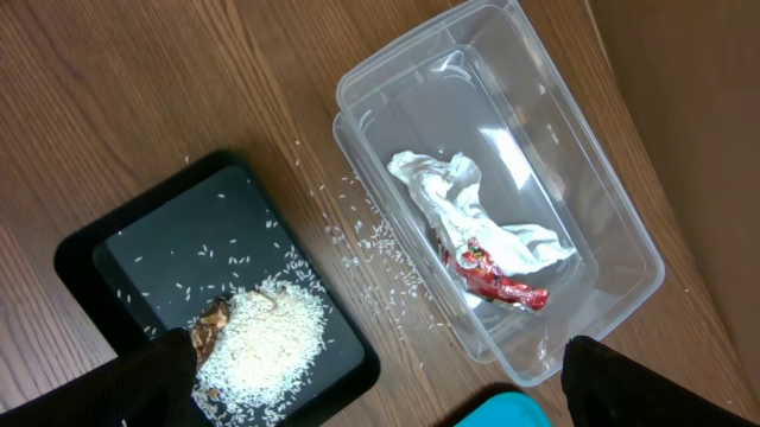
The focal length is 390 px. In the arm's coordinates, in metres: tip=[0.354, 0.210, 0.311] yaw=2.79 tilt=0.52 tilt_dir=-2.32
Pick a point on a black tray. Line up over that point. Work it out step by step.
Black tray: pixel (209, 208)
Spot straight below the gripper: (315, 252)
Error right in the picture ≈ -0.106 m
Error up in the picture ≈ 0.044 m
Picture right, in the arm's axes = (cos(yaw), sin(yaw)) = (cos(2.79), sin(2.79)) = (-0.939, 0.344)
Picture up, in the arm's axes = (-sin(yaw), cos(yaw)) = (-0.344, -0.939)
Move = error right × picture right + error up × picture up = -0.106 × (-0.939, 0.344) + 0.044 × (-0.344, -0.939) = (0.084, -0.078) m
New position = tip + move = (0.354, 0.210) + (0.084, -0.078) = (0.438, 0.132) m
Distance to move = √(0.084² + (-0.078)²) = 0.115 m
Lined up before moving (within 0.02 m)? 0.115 ≥ 0.02, so no
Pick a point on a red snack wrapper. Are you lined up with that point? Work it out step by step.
Red snack wrapper: pixel (489, 284)
Spot straight below the gripper: (315, 252)
Error right in the picture ≈ 0.177 m
Error up in the picture ≈ -0.031 m
Picture right, in the arm's axes = (cos(yaw), sin(yaw)) = (cos(2.79), sin(2.79)) = (-0.939, 0.344)
Picture up, in the arm's axes = (-sin(yaw), cos(yaw)) = (-0.344, -0.939)
Move = error right × picture right + error up × picture up = 0.177 × (-0.939, 0.344) + (-0.031) × (-0.344, -0.939) = (-0.156, 0.090) m
New position = tip + move = (0.354, 0.210) + (-0.156, 0.090) = (0.198, 0.300) m
Distance to move = √((-0.156)² + 0.090²) = 0.180 m
Lined up (within 0.02 m)? 0.180 ≥ 0.02, so no
